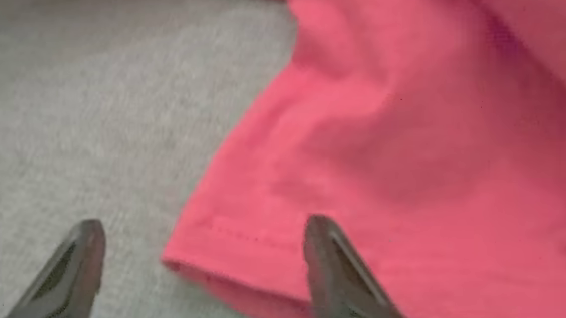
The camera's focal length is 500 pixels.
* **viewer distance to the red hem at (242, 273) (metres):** 0.119
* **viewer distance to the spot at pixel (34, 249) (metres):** 0.132
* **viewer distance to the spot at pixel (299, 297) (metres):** 0.115
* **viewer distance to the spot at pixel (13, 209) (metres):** 0.139
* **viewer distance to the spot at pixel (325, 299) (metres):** 0.088
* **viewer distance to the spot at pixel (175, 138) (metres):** 0.150
